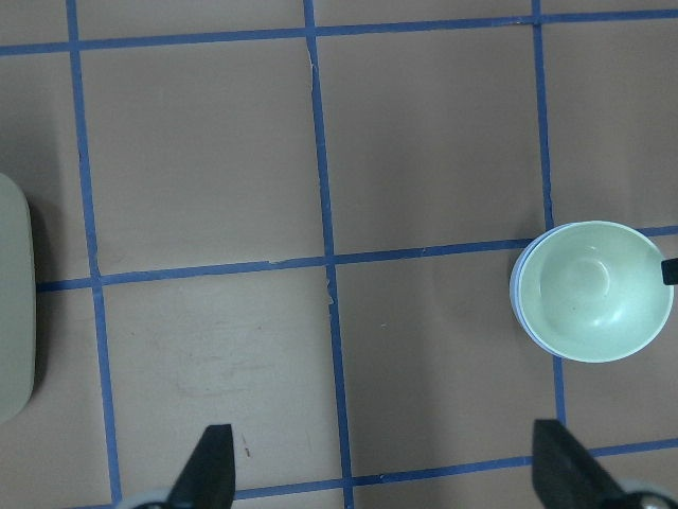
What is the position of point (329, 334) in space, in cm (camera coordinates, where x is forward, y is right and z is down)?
(53.1, -1.9, 8.7)

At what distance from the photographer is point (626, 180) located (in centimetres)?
54.1

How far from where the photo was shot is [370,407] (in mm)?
542

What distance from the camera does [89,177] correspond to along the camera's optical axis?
0.50m

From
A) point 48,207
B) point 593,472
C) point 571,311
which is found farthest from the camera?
point 571,311

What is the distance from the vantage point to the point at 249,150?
19.94 inches

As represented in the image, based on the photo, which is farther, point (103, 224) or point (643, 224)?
point (643, 224)

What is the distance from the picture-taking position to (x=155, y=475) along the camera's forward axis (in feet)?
1.74

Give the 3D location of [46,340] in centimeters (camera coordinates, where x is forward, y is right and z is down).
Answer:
(51.1, -31.2, 9.1)

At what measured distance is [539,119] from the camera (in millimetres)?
525

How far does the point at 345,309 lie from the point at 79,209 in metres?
0.29

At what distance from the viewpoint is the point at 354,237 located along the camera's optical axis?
1.716 ft

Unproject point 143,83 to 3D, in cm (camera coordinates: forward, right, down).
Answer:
(49.3, -20.3, -16.9)

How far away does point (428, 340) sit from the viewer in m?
0.54

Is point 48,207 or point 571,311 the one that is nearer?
point 48,207

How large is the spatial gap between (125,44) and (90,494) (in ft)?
1.55

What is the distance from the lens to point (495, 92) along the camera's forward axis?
0.52m

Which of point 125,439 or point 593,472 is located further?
point 125,439

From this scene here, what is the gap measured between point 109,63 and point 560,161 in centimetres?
47.5

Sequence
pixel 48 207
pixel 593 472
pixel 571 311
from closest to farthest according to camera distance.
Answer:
pixel 593 472
pixel 48 207
pixel 571 311

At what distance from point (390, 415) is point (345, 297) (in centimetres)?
14.0

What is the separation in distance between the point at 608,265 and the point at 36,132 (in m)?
0.60

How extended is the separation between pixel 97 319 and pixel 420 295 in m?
0.34
